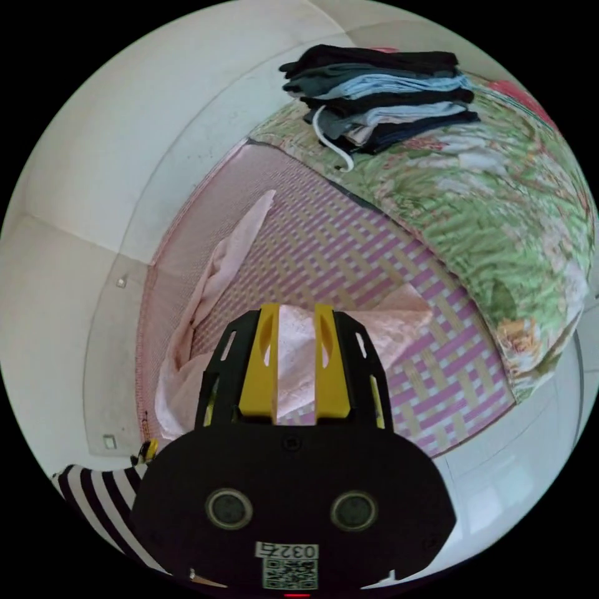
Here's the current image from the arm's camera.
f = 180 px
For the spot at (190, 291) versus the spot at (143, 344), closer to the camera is the spot at (190, 291).
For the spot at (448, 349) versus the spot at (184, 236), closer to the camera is the spot at (448, 349).
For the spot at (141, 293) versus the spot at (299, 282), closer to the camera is the spot at (299, 282).
